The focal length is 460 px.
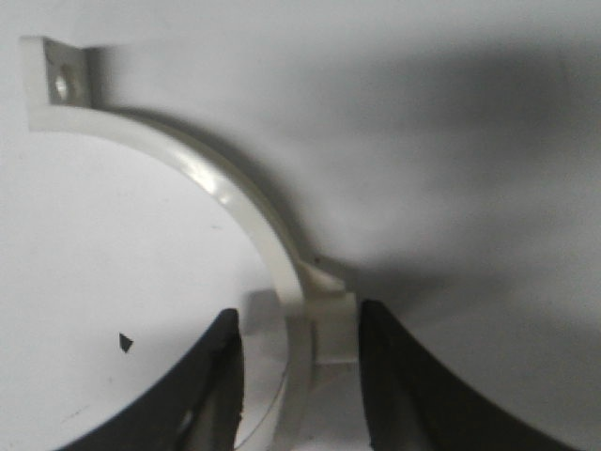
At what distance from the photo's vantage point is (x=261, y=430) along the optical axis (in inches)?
5.06

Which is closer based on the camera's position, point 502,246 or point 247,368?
point 247,368

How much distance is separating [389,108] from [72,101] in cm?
7.9

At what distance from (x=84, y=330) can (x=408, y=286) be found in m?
0.093

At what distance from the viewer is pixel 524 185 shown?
0.126 metres

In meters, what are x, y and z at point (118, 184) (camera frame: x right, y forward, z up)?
(-0.049, 0.127, 0.008)

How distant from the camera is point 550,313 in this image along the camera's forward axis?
5.15 inches

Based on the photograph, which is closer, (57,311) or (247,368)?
(247,368)

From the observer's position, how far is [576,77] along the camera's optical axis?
0.121 m

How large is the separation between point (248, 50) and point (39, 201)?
0.231ft

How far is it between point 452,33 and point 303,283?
7.5 cm

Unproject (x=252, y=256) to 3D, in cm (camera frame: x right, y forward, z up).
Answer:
(-1.3, 12.9, -1.2)

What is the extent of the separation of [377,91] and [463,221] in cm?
4.2

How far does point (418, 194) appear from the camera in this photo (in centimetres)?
12.6

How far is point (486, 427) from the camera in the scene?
0.064 meters

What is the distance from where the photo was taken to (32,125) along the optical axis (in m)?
0.105

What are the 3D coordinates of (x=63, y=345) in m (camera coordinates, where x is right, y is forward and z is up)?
(-0.067, 0.135, -0.038)

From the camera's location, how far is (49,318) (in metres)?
0.133

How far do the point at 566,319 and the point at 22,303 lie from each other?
15.4cm

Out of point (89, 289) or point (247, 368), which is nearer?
point (247, 368)

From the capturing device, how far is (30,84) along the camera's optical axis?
0.342ft
